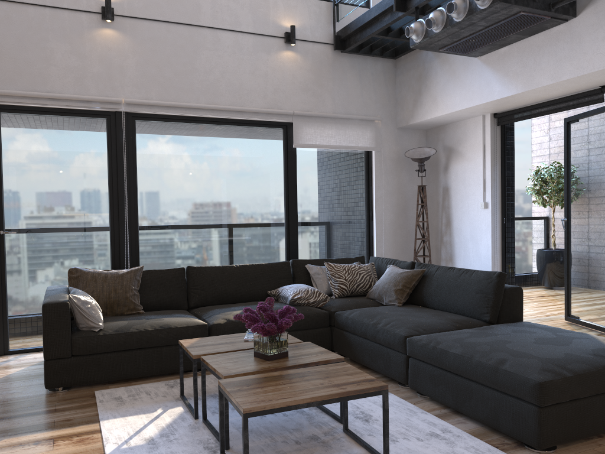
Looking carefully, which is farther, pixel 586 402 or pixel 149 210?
pixel 149 210

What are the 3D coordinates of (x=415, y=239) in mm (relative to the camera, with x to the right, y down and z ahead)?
(1217, 44, 5636)

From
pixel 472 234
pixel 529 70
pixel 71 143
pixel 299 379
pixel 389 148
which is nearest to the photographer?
pixel 299 379

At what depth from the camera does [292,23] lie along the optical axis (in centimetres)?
524

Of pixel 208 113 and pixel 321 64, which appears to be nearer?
pixel 208 113

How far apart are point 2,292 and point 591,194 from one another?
530 cm

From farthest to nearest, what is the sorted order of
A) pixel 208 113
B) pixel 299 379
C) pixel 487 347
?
pixel 208 113, pixel 487 347, pixel 299 379

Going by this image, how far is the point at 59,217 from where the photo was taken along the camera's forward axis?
4.48 metres

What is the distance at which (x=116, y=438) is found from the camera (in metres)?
2.59

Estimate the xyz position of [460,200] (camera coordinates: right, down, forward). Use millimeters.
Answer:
(1645, -364, 5453)

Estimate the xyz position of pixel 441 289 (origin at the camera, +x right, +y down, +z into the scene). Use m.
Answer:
(1.05, 0.41, 3.96)

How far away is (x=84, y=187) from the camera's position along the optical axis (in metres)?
4.56

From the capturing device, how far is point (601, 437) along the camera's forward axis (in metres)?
2.52

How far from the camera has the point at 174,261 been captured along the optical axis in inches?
193

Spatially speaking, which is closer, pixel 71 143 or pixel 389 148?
pixel 71 143

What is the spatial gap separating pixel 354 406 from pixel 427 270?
5.21 ft

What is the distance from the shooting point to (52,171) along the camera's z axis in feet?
14.6

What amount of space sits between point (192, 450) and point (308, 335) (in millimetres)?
1684

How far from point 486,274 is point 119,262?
121 inches

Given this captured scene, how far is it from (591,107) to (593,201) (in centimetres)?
336

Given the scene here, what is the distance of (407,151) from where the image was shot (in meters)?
5.65

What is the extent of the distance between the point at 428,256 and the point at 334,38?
2466mm

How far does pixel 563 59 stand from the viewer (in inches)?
151
